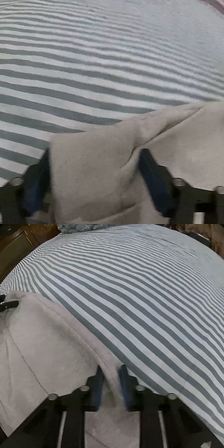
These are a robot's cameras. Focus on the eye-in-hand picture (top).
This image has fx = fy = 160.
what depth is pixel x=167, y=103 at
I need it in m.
That's 0.186 meters.

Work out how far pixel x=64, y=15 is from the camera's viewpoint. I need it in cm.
About 23.8 centimeters from the camera.

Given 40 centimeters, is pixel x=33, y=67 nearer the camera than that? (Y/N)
Y.

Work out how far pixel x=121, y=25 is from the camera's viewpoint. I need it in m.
0.261 meters, roughly.

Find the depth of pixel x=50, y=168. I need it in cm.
9.4 centimeters, roughly.

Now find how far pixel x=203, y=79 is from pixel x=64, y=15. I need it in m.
The distance is about 0.273 meters.

